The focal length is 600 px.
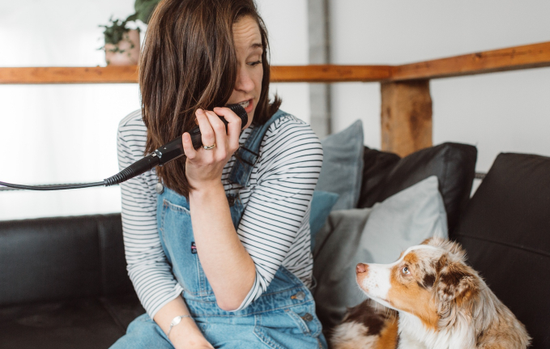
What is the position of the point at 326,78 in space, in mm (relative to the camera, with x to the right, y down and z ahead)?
(210, -388, 2422)

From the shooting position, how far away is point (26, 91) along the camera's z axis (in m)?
7.42

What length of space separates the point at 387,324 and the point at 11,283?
1.21 metres

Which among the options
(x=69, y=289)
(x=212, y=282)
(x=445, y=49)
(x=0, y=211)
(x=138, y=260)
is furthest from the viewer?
(x=0, y=211)

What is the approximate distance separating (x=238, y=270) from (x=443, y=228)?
607 millimetres

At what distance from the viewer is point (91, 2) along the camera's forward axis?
27.3 feet

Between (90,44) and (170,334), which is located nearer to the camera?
(170,334)

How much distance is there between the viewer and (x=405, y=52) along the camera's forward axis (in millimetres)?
4187

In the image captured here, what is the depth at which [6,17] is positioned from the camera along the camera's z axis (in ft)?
26.0

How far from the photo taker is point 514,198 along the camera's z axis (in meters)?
1.34

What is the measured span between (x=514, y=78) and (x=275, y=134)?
244cm

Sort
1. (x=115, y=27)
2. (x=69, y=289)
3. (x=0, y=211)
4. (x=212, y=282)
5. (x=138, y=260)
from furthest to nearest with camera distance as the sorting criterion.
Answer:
(x=0, y=211)
(x=115, y=27)
(x=69, y=289)
(x=138, y=260)
(x=212, y=282)

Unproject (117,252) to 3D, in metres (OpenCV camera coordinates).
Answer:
(-0.51, 0.25, 1.97)

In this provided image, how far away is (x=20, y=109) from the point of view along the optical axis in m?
7.42

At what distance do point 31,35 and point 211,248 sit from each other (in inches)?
313

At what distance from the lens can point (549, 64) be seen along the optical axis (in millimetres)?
1720

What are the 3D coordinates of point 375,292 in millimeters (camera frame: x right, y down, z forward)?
(189, 222, 1124)

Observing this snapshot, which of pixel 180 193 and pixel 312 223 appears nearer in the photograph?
pixel 180 193

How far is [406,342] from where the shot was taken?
3.77 ft

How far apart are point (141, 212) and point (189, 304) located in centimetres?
23

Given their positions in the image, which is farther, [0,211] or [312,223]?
[0,211]

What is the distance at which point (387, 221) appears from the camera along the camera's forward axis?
4.98 ft

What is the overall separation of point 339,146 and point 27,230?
102 centimetres
